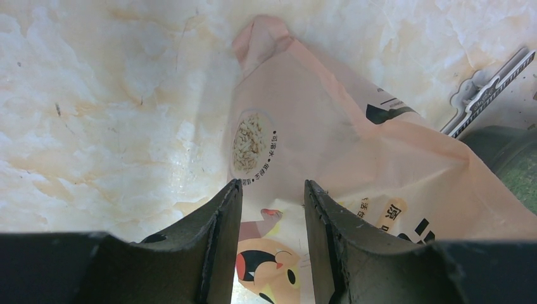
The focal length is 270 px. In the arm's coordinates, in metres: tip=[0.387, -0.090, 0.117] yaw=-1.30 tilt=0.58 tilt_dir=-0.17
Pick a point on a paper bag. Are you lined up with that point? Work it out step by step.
Paper bag: pixel (338, 132)
Spot straight below the gripper: (241, 135)
Gap right in the image ~ 0.051 m
Gap up in the image ~ 0.021 m
Image right, in the arm's axes = (cos(yaw), sin(yaw)) = (cos(-1.30), sin(-1.30)) = (0.267, -0.964)
Image up, in the arm's axes = (-sin(yaw), cos(yaw)) = (0.964, 0.267)
Move = gap right * image right + gap up * image up = 0.051 * (0.267, -0.964) + 0.021 * (0.964, 0.267) = (0.034, -0.044) m
Target = tip + move = (0.387, -0.090) + (0.034, -0.044) = (0.421, -0.134) m
Length of the move = sqrt(0.034**2 + (-0.044)**2) = 0.056 m
Lined up (within 0.02 m)? 0.056 >= 0.02, so no
